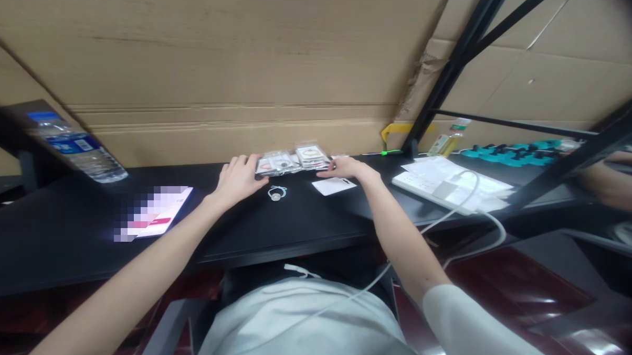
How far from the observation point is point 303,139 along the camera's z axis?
0.537 metres

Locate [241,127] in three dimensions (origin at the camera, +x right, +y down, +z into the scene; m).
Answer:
(-0.226, -0.198, 0.465)

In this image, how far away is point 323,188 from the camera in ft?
1.428

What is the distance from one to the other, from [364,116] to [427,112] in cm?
21.6

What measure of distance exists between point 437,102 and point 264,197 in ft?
2.157

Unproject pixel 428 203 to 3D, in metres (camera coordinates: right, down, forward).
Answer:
(0.278, 0.083, 0.422)

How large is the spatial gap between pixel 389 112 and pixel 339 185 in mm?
402

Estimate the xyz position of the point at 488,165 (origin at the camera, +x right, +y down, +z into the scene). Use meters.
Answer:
(0.681, -0.066, 0.670)

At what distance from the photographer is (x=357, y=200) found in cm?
42.8

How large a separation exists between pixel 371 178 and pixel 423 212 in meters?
0.195

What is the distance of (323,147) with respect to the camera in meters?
0.580

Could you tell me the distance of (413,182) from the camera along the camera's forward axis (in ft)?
1.498

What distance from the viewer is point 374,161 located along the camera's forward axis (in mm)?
637

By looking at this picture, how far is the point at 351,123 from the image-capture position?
0.550 metres

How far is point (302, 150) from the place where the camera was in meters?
0.531

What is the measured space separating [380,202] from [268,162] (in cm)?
36.2

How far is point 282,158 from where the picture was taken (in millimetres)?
537

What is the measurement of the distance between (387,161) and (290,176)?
381 mm
